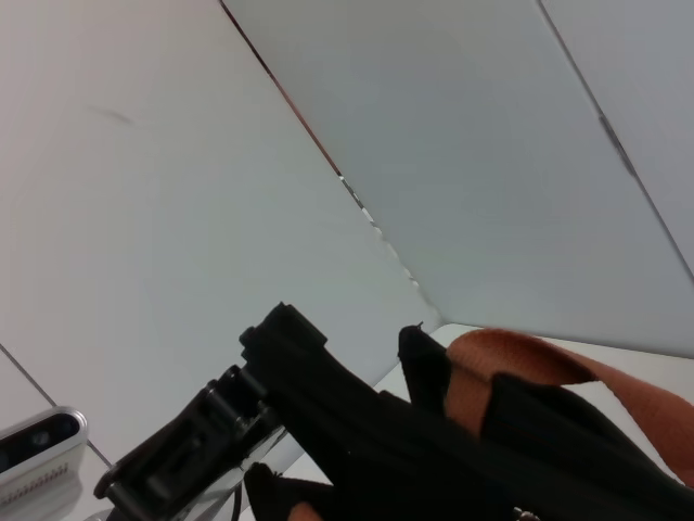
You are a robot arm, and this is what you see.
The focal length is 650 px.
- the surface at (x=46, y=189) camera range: 66 cm
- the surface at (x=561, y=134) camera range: 46 cm
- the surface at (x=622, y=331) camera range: 55 cm
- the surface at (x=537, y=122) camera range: 47 cm
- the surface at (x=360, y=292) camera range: 80 cm
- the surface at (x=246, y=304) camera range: 75 cm
